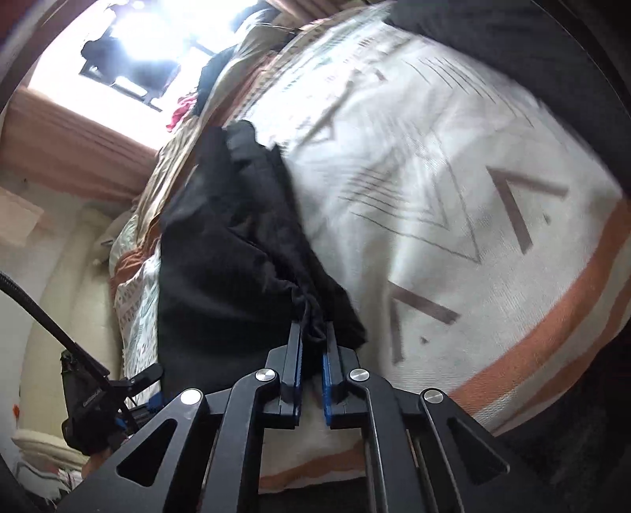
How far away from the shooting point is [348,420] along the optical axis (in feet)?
0.222

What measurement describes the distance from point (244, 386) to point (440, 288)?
99mm

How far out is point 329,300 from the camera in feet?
0.463

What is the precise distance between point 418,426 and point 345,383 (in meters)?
0.030

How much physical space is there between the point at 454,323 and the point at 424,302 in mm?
20

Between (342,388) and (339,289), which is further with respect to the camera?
(339,289)

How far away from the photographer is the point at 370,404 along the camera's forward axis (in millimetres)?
64

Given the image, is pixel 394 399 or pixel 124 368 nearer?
pixel 394 399

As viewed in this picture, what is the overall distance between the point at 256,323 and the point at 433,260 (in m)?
0.114

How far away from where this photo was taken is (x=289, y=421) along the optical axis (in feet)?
0.221

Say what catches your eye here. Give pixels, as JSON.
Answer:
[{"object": "bedspread", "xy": [453, 205]}, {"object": "bright window", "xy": [138, 39]}]

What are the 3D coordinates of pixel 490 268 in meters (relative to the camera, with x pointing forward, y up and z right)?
(0.095, -0.001, 0.085)

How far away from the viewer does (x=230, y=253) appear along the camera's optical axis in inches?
6.77

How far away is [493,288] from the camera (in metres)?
0.091

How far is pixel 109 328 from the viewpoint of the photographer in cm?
105.3

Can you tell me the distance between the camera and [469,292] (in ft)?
0.327

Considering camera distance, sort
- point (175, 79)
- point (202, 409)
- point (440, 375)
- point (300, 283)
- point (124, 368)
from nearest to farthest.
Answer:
point (202, 409), point (440, 375), point (300, 283), point (124, 368), point (175, 79)

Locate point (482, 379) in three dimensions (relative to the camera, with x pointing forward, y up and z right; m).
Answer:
(0.081, -0.050, 0.076)
